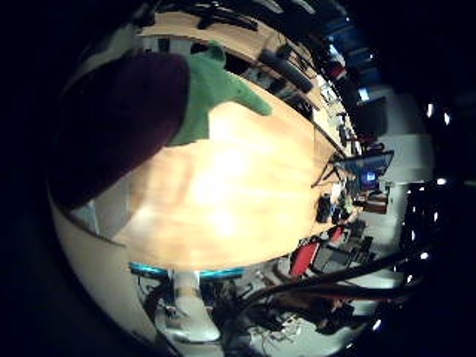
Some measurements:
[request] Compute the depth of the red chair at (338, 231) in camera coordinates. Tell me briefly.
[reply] 151 cm.
